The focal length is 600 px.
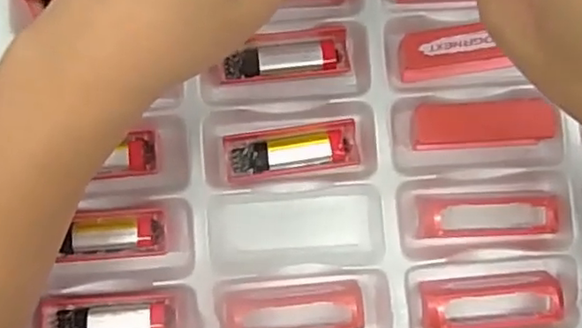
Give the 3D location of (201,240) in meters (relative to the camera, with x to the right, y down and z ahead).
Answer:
(-0.052, 0.044, 0.351)

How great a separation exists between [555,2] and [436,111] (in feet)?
0.696

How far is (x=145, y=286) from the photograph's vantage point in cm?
35.4

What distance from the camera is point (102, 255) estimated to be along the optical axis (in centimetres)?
35.5

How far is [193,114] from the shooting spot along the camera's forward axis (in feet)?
1.155

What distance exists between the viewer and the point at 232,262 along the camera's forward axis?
356mm

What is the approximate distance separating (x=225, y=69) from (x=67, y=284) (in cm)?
15.8

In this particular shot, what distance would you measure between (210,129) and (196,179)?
32 millimetres

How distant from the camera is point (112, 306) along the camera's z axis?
356 mm

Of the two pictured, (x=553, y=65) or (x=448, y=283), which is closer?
(x=553, y=65)

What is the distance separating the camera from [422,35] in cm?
35.8

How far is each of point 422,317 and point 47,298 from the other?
0.223 m

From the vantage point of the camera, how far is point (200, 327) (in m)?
0.347

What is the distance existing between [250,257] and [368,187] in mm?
82

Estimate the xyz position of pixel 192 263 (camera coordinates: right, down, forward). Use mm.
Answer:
(-57, 58, 351)

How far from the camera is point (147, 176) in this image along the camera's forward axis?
1.166 ft

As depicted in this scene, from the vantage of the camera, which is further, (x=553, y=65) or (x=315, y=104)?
(x=315, y=104)

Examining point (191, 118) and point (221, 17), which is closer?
point (221, 17)

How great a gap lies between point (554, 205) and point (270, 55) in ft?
0.617

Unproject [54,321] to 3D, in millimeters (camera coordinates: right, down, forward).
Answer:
(-141, 93, 359)

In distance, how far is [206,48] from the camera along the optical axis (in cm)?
22.9
